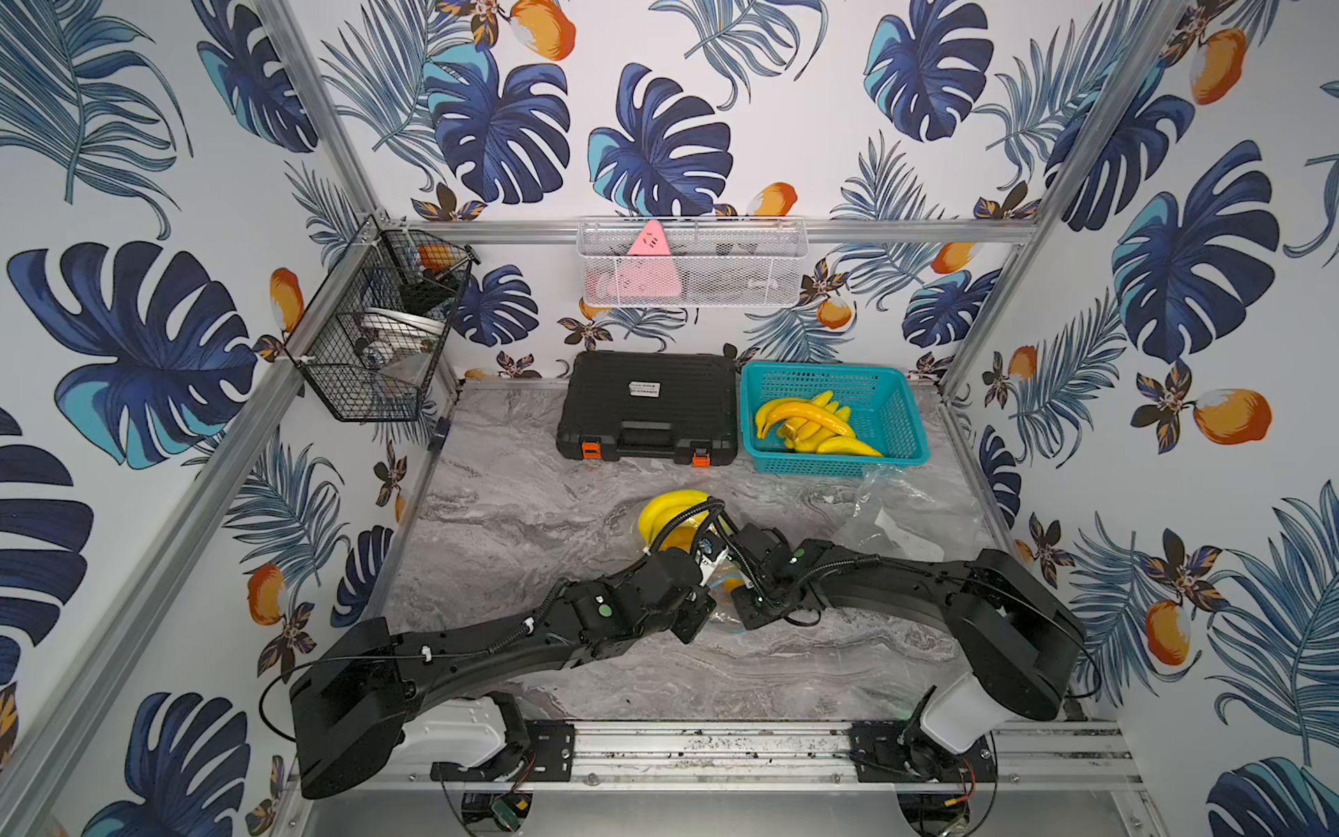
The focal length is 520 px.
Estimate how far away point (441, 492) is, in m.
1.05
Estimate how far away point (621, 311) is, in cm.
113.3
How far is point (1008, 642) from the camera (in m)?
0.46
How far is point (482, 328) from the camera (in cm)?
117.1
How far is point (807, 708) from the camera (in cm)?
80.5
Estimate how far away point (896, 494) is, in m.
1.04
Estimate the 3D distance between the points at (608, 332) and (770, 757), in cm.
87.6
